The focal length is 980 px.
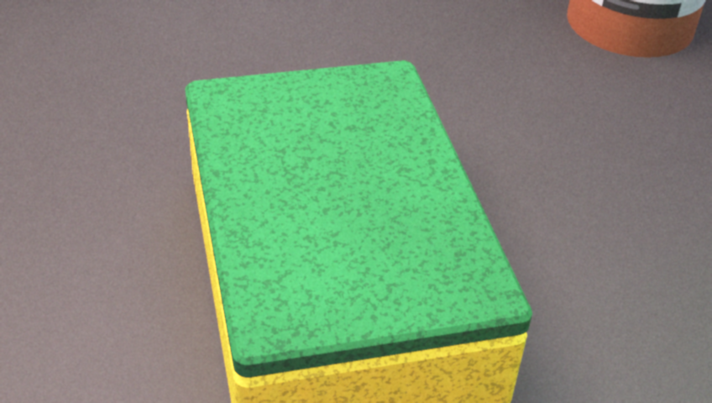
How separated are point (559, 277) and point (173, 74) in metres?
0.14

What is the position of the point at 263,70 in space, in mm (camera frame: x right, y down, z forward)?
(-30, -42, 315)

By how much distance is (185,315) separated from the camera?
23.7 centimetres

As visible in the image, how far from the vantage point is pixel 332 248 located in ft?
0.69

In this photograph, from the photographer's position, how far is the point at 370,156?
23.5cm

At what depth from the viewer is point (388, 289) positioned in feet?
0.67

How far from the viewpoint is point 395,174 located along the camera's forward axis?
231 millimetres

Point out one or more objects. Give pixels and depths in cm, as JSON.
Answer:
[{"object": "sponge", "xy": [348, 243], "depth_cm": 21.3}]

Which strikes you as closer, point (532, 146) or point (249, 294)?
point (249, 294)

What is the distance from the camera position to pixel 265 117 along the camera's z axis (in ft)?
0.80

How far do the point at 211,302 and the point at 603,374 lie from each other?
9.5cm

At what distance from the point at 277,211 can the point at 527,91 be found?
0.406 ft

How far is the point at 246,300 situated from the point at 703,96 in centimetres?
18.5

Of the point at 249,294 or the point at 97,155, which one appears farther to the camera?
the point at 97,155

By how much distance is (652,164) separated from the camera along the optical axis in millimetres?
288

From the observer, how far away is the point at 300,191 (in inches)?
8.85

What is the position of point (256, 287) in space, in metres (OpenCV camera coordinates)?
(-0.020, 0.018, 0.202)

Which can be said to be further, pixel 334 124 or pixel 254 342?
pixel 334 124
